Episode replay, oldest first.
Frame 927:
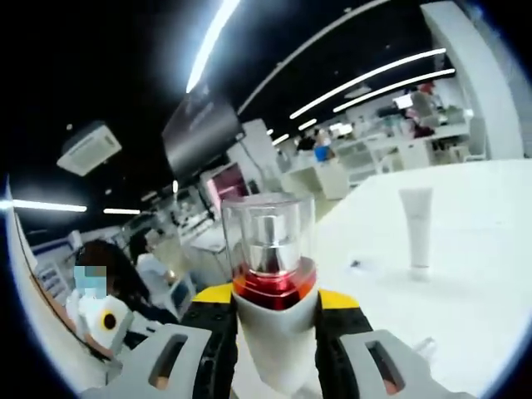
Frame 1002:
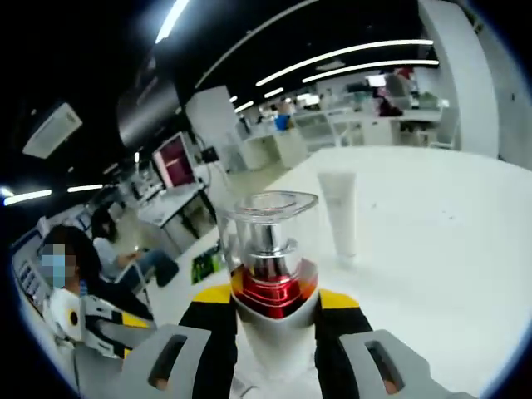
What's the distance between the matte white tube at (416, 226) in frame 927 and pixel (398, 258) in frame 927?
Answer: Around 148mm
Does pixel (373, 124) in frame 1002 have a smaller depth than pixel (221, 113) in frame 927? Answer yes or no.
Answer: No
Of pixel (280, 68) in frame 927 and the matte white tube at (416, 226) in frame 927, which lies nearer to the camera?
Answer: The matte white tube at (416, 226) in frame 927
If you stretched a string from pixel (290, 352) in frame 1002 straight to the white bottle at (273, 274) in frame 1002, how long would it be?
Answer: Around 58mm
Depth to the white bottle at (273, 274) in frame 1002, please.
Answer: Around 71mm
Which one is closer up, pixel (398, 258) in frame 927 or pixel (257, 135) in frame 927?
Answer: Pixel (398, 258) in frame 927
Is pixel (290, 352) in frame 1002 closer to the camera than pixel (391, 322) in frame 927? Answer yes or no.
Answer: Yes
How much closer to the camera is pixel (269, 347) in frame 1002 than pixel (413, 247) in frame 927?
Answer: 165mm
